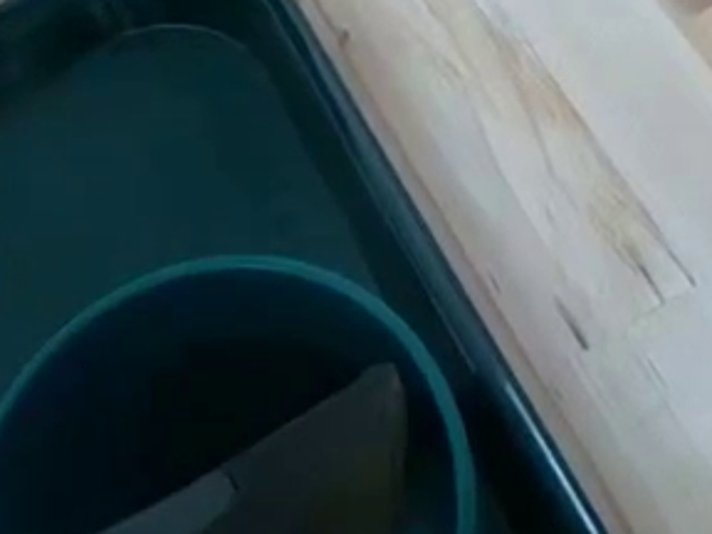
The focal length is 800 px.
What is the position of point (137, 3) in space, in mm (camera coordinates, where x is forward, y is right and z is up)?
(309, -76, 95)

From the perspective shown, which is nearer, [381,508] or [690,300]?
[381,508]

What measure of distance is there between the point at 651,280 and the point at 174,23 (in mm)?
195

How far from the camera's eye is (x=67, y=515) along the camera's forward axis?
0.518ft

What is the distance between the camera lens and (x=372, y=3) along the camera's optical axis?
29.5 centimetres

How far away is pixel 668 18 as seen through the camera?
25.5cm

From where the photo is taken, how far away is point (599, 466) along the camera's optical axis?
216 mm

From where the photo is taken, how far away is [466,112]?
267 millimetres

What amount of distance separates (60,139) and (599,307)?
19.9 centimetres

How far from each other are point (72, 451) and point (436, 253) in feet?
0.352

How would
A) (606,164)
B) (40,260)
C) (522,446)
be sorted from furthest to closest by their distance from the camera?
(40,260) > (606,164) > (522,446)

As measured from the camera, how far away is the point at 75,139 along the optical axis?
307 millimetres

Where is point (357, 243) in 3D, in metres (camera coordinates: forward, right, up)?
(0.258, 0.002, 0.007)

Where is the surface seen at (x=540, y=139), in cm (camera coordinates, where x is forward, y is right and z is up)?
(25.5, 6.0, 4.2)

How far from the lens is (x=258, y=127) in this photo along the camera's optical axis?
28.4cm

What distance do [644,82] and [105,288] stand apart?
0.189 meters

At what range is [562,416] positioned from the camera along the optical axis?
224 mm

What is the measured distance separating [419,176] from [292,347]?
11.3 cm

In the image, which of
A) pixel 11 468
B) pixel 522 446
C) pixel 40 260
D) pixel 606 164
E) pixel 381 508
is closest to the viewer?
pixel 381 508

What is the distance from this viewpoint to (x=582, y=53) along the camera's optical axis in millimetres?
261

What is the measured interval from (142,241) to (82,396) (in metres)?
0.133

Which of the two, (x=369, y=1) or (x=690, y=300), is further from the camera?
(x=369, y=1)

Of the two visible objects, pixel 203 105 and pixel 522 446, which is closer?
pixel 522 446
